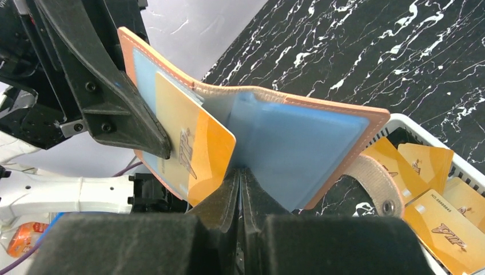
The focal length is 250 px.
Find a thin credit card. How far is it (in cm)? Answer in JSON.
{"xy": [452, 238], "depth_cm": 28.2}
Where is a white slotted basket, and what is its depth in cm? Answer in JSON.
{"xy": [462, 170], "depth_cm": 29.0}
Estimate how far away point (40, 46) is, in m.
0.16
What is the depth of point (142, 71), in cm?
12.7
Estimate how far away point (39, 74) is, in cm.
22.7
